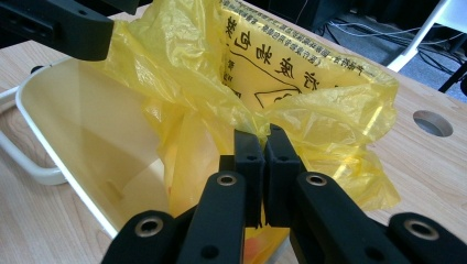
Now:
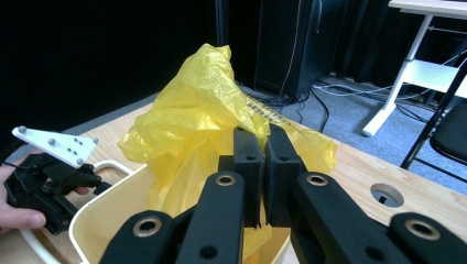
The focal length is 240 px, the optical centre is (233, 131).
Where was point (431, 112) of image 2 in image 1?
[454, 62]
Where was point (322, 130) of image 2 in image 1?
hidden
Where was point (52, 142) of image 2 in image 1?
out of view
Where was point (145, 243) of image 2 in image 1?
on the gripper
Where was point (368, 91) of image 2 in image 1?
[388, 33]
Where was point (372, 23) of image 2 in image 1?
out of view
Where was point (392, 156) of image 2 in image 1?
hidden
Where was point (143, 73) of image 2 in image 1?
out of view
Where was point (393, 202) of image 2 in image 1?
[440, 132]
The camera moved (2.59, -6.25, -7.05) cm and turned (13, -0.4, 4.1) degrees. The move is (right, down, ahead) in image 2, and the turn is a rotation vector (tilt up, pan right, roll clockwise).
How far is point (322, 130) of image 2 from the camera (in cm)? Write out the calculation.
Match in image 1: hidden, so can't triangulate
Depth ≈ 153.8 cm
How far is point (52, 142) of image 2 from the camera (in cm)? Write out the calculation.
Match in image 1: out of view, so can't triangulate
Depth ≈ 26.3 cm
